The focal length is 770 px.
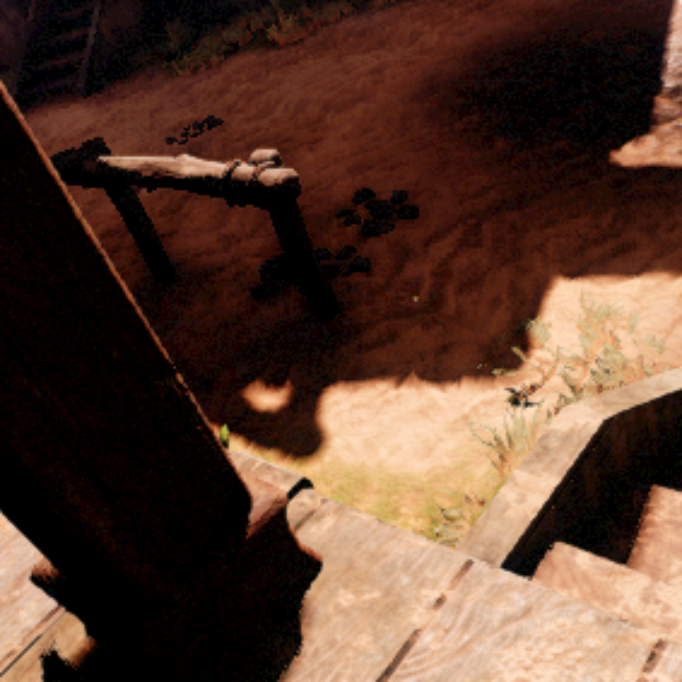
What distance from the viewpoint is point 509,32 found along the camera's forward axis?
6.79m

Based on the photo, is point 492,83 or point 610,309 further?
point 492,83

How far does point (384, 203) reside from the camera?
190 inches

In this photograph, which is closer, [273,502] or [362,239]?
[273,502]

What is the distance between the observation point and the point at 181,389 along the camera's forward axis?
48.6 inches

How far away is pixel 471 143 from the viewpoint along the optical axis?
17.3 feet

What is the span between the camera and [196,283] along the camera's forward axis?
195 inches

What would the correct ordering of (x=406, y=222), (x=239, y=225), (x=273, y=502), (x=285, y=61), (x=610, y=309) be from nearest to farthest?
(x=273, y=502) < (x=610, y=309) < (x=406, y=222) < (x=239, y=225) < (x=285, y=61)

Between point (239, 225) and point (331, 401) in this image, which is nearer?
point (331, 401)

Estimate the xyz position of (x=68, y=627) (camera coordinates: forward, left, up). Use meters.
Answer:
(1.57, 0.56, -0.60)

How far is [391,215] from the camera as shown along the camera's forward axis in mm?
4844

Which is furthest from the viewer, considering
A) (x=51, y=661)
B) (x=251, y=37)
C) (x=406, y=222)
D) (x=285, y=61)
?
(x=251, y=37)

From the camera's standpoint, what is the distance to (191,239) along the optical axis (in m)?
5.48

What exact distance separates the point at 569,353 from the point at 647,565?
5.74ft

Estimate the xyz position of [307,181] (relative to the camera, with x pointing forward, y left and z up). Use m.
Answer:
(5.66, 0.22, 1.09)

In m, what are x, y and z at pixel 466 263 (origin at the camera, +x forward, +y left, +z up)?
(4.12, -0.67, 0.39)

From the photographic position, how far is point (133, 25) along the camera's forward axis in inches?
410

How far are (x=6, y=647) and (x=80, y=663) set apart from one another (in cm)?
21

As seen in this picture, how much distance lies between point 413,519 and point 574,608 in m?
1.61

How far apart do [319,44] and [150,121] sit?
192 cm

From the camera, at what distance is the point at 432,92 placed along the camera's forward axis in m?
6.27

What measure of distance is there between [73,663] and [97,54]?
31.2ft

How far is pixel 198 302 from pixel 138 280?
73cm
